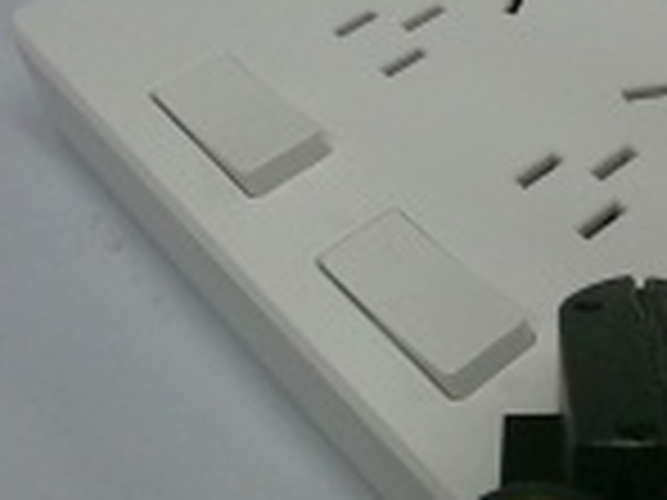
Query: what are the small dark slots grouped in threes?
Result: electrical socket holes
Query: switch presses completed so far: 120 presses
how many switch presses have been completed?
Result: 120 presses
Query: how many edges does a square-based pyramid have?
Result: eight edges
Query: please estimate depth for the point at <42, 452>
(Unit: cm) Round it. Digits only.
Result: 15
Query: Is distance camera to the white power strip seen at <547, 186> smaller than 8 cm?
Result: Nope.
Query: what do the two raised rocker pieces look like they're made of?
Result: they look like they're made of smooth, light-coloured plastic.
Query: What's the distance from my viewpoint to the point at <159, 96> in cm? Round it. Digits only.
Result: 16
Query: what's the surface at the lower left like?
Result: plain, pale bluish grey
